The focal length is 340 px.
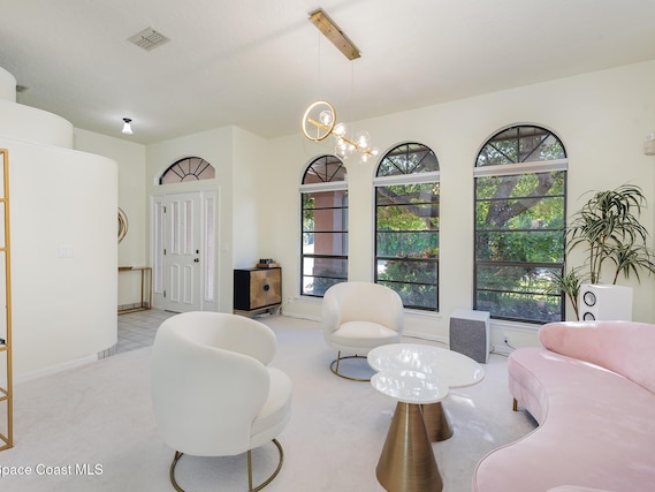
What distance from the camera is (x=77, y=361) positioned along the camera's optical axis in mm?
3301

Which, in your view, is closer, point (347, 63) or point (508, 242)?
point (347, 63)

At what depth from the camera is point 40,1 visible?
7.70 feet

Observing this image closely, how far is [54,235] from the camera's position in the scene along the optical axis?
3119 mm

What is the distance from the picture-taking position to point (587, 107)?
3.58m

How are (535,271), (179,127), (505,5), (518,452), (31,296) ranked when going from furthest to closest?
1. (179,127)
2. (535,271)
3. (31,296)
4. (505,5)
5. (518,452)

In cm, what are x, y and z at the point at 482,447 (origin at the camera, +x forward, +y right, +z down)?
(214, 97, 126)

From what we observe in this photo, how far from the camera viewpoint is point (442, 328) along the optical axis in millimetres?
4289

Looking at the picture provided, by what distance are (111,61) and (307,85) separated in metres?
1.96

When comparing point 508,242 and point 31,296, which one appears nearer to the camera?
point 31,296

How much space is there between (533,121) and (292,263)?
12.1 feet

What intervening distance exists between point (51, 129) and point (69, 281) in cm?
152

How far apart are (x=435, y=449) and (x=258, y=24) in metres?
3.32

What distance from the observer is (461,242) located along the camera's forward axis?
4.19 m

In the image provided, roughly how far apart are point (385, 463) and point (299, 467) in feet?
1.58

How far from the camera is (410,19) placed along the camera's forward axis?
8.64ft

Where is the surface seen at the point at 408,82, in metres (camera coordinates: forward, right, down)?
(3.69, 0.87, -1.78)

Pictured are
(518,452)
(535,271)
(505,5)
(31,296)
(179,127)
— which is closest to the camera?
(518,452)

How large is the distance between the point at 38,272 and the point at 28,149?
112 cm

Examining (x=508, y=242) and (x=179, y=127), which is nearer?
(x=508, y=242)

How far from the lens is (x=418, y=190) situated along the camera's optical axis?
4.53 metres

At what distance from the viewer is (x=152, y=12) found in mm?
2496

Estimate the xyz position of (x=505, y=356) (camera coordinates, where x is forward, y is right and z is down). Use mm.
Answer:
(3823, 1978, 1230)
